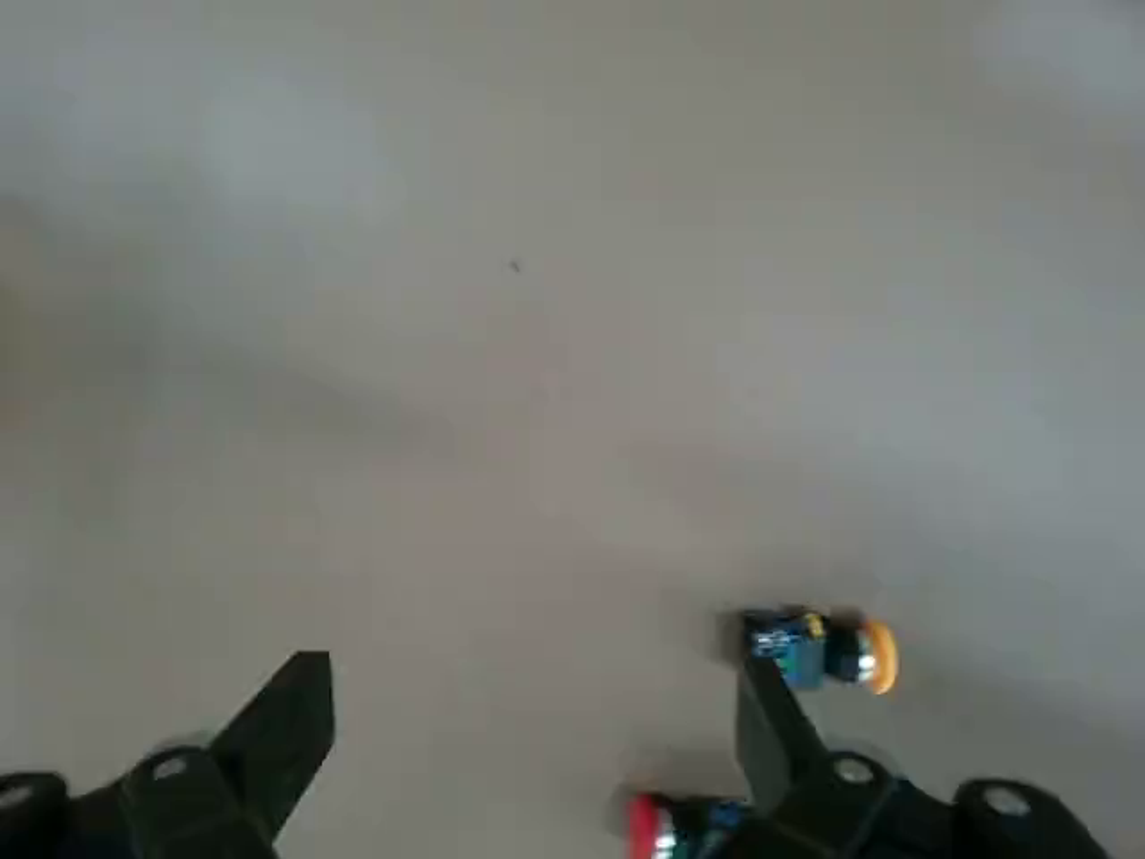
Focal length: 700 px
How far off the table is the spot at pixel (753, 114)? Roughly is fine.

0 inches

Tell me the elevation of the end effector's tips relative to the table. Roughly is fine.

9 inches

